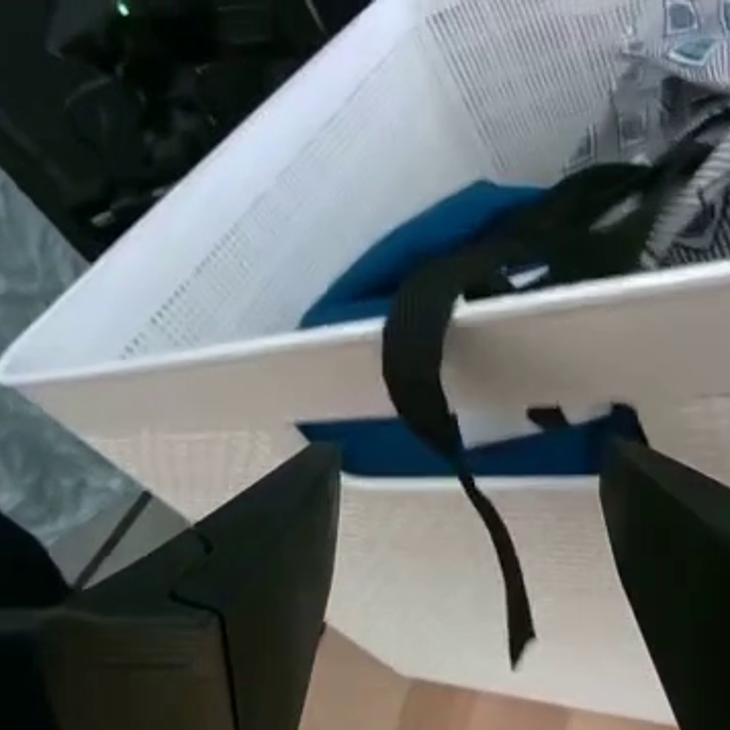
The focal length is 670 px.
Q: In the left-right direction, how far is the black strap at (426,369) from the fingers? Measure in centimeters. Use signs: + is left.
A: 1.0
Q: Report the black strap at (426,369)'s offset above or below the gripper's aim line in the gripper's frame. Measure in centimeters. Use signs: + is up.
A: 1.8
